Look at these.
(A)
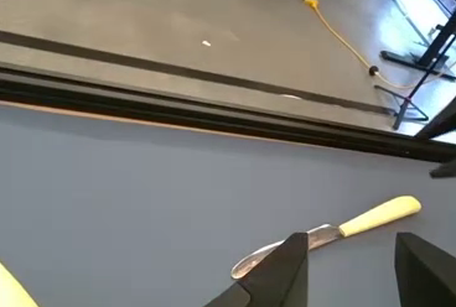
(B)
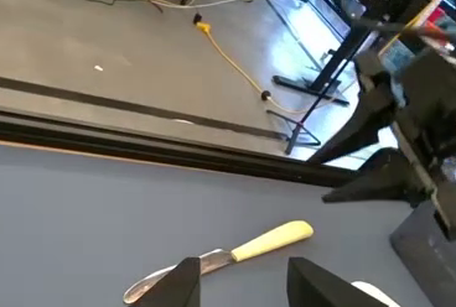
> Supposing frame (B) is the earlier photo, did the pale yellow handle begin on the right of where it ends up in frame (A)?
no
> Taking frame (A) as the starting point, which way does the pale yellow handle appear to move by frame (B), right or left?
left
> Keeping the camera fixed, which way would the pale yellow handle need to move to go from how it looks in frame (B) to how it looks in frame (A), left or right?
right
